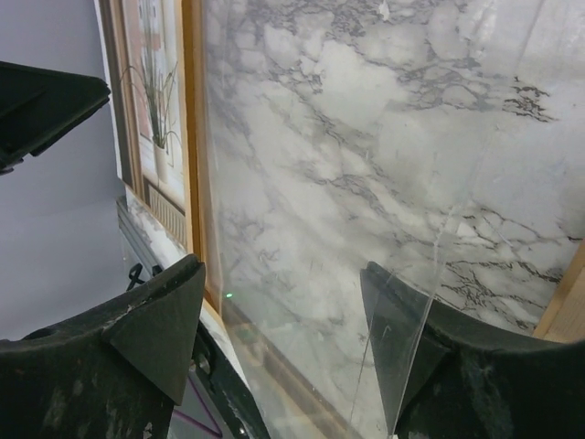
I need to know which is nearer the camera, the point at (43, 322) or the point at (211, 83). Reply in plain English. Weighing the point at (43, 322) against the point at (211, 83) for camera distance, the nearer is the point at (211, 83).
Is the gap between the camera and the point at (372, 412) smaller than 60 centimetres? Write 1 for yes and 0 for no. 1
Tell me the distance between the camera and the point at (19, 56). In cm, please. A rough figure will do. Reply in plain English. In camera coordinates, the point at (19, 56) has a depth of 49 centimetres.
